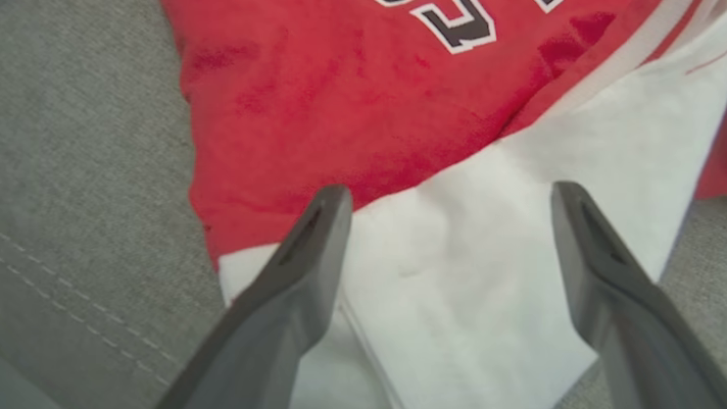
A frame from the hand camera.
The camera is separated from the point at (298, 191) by 13.1 cm.
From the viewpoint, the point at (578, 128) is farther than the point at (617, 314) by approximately 4.6 cm.
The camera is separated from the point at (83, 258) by 14.7 cm.
